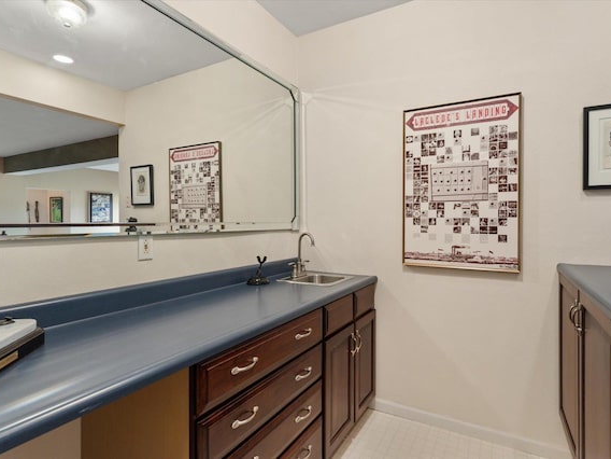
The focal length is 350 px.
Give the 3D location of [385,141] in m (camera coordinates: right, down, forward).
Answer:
(0.52, -0.57, 2.25)

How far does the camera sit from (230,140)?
6.82 ft

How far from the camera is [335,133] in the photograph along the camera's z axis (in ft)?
8.04

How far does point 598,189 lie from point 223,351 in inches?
74.2

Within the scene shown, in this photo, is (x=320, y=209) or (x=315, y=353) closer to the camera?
(x=315, y=353)

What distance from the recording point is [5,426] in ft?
2.10

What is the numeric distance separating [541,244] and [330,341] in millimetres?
1223

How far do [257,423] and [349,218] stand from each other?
1.46m

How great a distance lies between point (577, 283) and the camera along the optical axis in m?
1.36

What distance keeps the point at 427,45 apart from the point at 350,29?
0.58 meters

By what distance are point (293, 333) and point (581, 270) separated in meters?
1.34

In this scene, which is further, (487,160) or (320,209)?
(320,209)

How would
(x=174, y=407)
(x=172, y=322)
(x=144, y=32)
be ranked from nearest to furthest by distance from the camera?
(x=174, y=407) → (x=172, y=322) → (x=144, y=32)

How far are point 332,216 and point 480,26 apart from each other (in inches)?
56.1

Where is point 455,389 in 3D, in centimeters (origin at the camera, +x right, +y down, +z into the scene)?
(89, 95, 204)

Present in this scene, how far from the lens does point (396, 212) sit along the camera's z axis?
222 cm

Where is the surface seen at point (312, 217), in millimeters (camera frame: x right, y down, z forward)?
(54, -91, 2566)

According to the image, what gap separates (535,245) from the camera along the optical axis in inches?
71.5

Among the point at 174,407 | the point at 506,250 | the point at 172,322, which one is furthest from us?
the point at 506,250

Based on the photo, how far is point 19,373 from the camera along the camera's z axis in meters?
0.86

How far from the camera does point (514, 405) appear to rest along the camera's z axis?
189 cm

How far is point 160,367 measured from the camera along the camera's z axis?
90 cm
